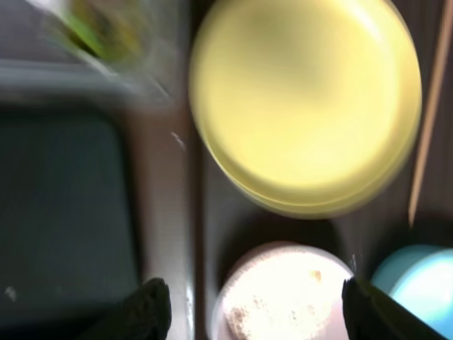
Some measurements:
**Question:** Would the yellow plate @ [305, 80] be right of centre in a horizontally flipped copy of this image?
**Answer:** No.

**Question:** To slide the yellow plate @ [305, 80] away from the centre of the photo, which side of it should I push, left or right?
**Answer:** Left.

